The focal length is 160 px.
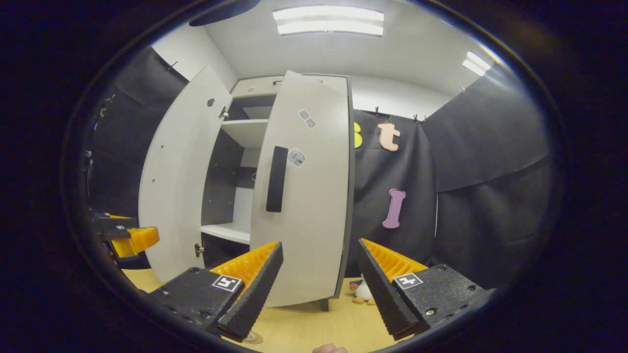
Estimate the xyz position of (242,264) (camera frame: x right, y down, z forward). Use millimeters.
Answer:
(-54, 72, 92)

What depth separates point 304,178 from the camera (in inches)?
15.54

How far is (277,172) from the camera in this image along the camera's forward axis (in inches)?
13.46

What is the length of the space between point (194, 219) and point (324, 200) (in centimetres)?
45.6

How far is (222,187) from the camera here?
0.602 m

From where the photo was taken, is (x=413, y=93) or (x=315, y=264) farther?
(x=413, y=93)

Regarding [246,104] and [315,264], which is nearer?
[315,264]

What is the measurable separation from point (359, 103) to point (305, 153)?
1.133 meters

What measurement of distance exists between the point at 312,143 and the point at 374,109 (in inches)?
41.95

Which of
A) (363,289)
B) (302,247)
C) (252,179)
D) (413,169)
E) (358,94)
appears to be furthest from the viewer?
(358,94)

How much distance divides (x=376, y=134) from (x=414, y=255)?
42.18 inches

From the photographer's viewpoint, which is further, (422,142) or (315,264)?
(422,142)

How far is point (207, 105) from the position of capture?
384 millimetres

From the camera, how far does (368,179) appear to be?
1006 millimetres

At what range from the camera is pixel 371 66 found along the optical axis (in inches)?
53.18

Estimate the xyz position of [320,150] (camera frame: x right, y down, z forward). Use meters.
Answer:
(0.016, -0.094, 0.425)

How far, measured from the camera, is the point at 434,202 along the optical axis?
2.884 ft

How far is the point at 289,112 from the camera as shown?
39.6 centimetres

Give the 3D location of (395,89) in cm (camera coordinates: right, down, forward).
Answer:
(87.3, -110.7, 126.5)

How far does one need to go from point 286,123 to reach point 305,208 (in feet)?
0.839

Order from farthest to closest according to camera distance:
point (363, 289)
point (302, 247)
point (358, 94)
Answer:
1. point (358, 94)
2. point (363, 289)
3. point (302, 247)

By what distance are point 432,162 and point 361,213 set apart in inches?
27.60

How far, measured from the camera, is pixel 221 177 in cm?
58.7
